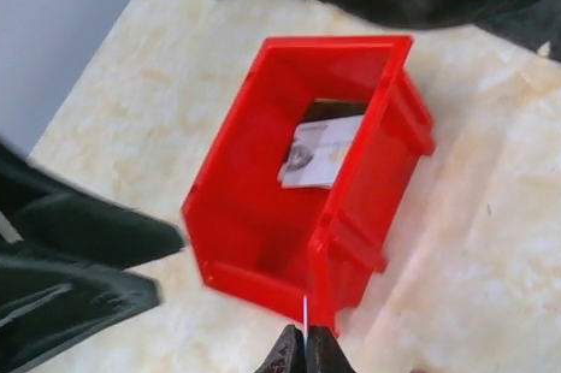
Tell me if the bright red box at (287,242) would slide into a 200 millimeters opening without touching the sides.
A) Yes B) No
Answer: A
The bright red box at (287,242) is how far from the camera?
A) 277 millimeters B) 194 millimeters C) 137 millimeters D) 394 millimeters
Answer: D
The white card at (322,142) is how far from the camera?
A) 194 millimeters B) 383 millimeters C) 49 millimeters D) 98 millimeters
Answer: B
